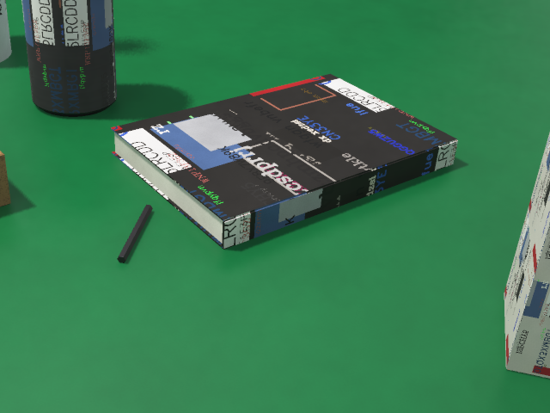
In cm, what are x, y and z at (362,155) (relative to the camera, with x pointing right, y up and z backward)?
(6.0, 3.5, -53.0)

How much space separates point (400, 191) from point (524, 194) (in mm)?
88

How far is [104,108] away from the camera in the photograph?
60.2 centimetres

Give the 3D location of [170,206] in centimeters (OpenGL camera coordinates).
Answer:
(-6.7, 0.0, -49.6)

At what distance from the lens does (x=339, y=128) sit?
563mm

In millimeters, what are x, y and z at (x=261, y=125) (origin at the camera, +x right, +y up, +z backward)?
(-10, 59, -559)

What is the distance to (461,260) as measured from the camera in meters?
0.466

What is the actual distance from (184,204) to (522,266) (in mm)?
208

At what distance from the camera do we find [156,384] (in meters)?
0.362

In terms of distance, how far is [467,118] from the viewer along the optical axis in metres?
0.643

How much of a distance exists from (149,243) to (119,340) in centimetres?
8.5

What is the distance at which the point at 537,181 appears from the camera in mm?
396

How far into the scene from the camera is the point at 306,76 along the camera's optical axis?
69.7 centimetres

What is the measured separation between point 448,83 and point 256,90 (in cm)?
17.9

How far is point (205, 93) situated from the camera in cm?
65.0

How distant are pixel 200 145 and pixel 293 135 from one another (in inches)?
2.69

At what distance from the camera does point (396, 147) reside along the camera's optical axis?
0.543 meters
